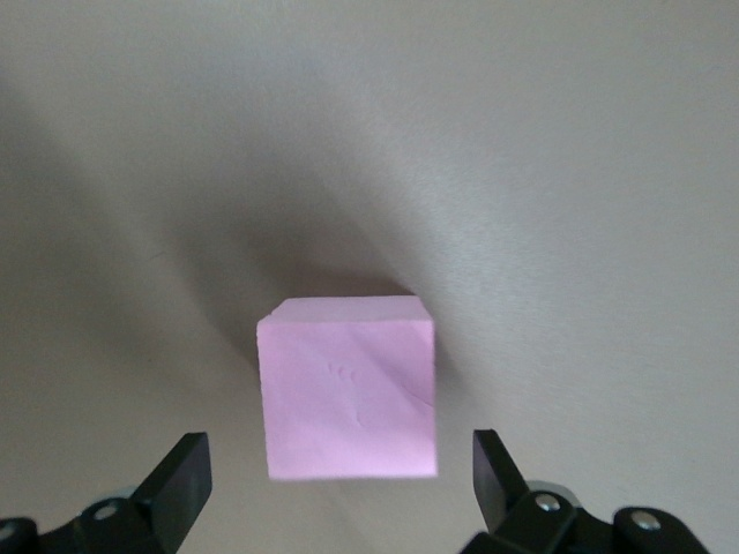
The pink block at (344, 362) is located 3.2 centimeters from the end effector's fingertips.
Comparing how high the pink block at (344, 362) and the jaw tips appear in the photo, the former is higher.
